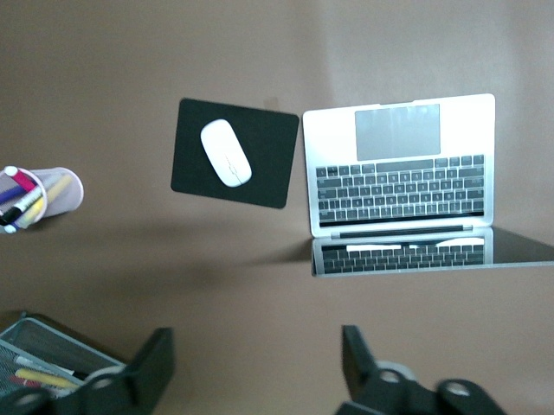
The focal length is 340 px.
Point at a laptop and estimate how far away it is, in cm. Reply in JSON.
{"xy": [401, 173], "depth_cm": 54.9}
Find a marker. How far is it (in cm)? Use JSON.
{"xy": [18, 176], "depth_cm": 51.2}
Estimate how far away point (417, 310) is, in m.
0.589
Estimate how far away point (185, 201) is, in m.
0.593
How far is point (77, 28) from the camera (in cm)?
56.1
